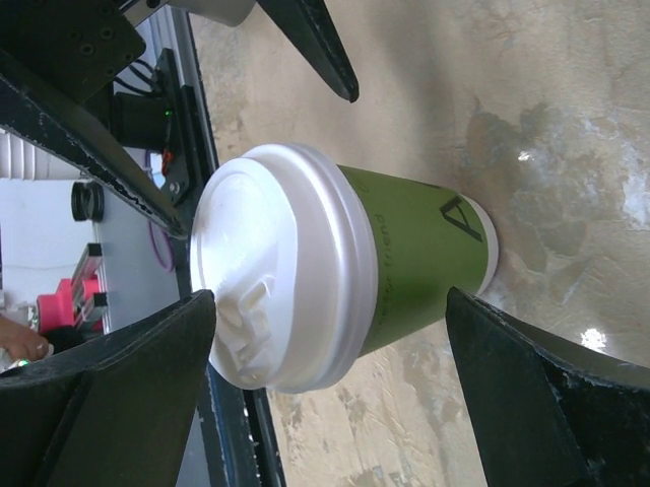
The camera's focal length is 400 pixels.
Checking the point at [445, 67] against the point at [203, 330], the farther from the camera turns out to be the point at [445, 67].
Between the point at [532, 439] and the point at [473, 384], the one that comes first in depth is the point at [532, 439].
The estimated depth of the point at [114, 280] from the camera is 30.2 inches.
